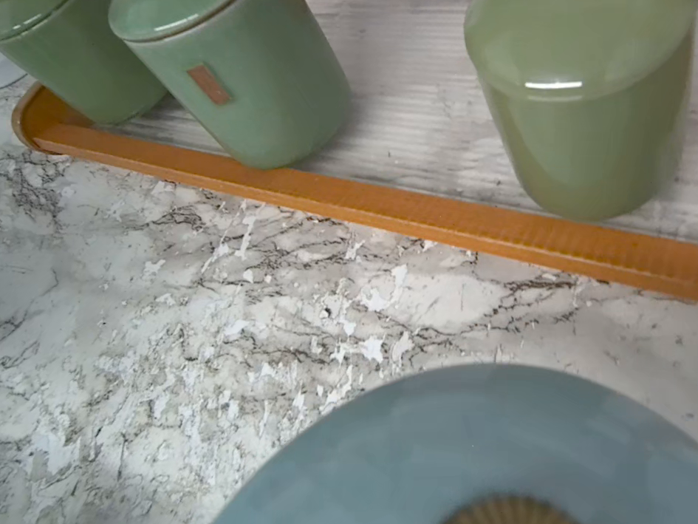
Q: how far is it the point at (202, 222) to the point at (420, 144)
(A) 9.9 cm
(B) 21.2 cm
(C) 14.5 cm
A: C
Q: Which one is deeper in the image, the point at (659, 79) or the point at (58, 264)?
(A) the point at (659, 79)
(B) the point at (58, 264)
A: B
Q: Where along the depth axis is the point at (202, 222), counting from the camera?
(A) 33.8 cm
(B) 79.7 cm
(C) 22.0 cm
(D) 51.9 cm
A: A
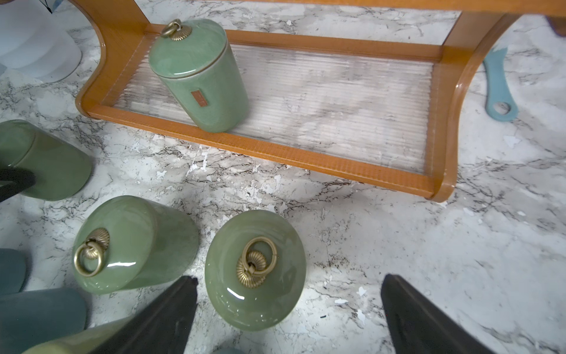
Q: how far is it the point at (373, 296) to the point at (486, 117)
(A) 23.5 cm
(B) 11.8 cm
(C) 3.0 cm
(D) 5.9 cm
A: A
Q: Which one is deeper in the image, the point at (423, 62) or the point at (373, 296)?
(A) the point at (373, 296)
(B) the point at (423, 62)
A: B
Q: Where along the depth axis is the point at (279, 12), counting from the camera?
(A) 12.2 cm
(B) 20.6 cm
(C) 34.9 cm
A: C
